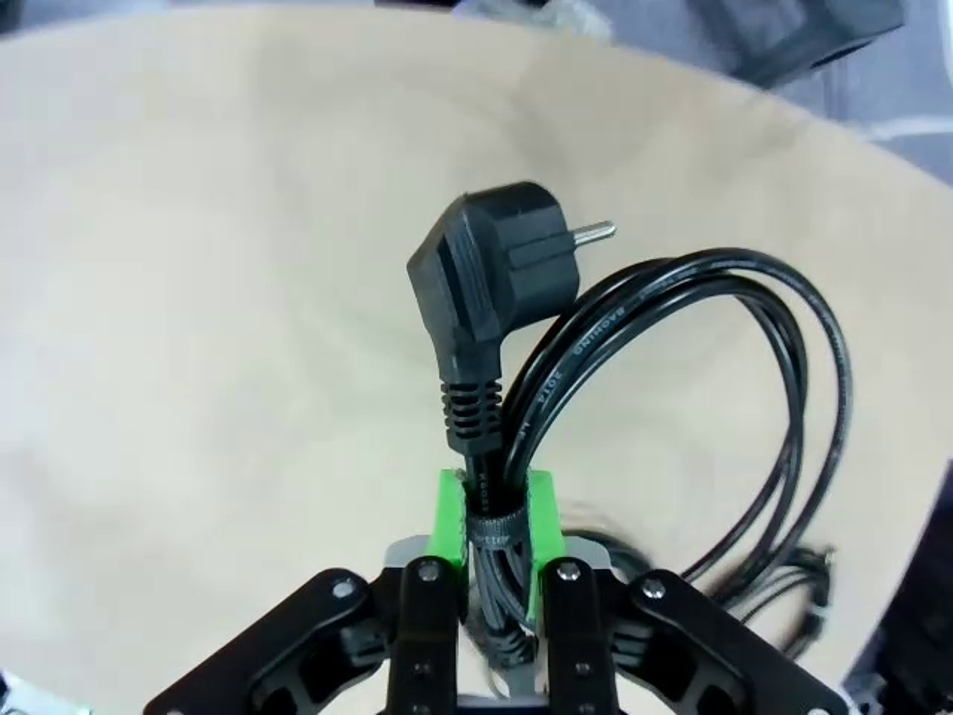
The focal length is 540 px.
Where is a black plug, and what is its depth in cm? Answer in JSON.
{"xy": [495, 268], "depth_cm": 11.7}
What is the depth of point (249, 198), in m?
0.261
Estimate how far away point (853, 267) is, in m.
0.296
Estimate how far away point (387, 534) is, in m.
0.318
